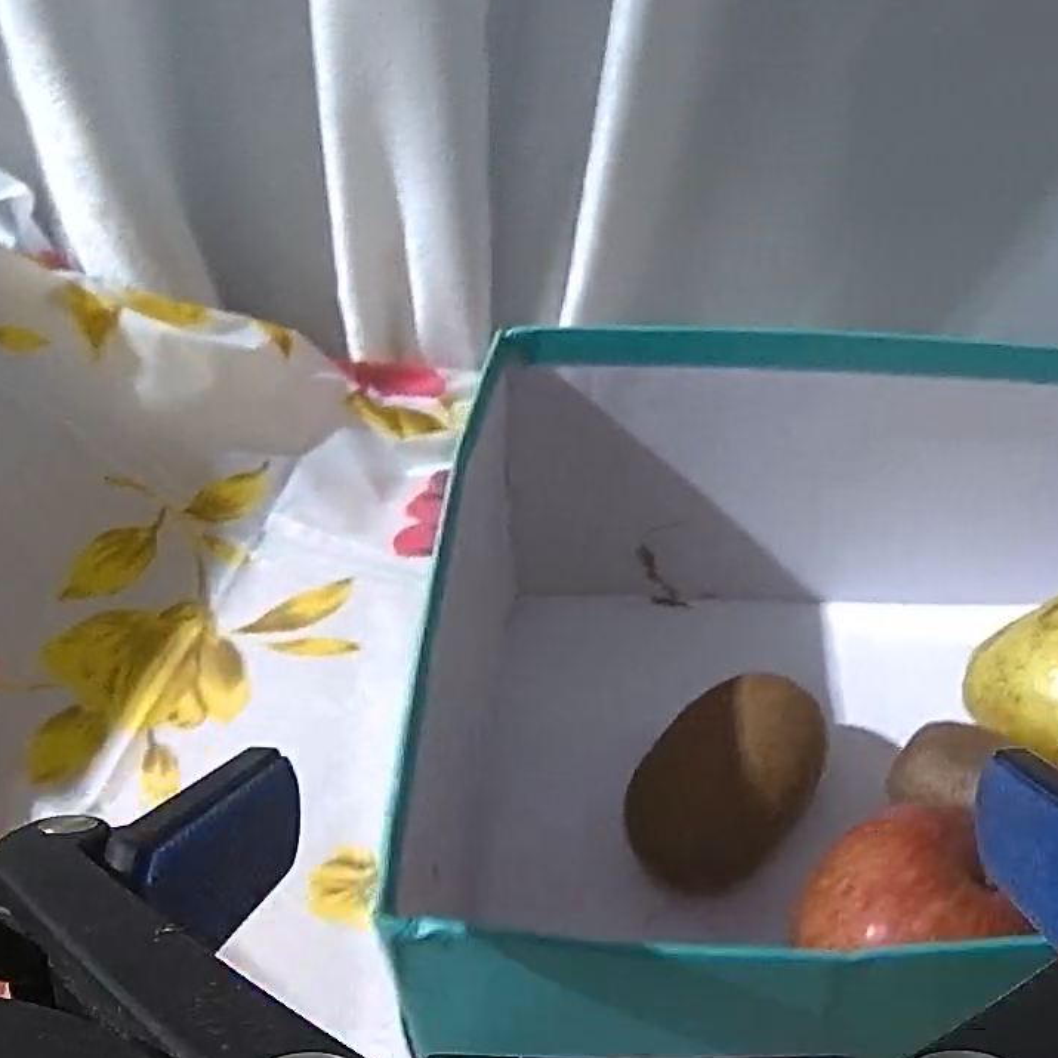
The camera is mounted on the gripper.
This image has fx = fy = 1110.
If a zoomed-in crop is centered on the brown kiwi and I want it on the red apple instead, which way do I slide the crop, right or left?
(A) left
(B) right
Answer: (B) right
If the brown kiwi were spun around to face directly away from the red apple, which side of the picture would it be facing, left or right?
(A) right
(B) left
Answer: (B) left
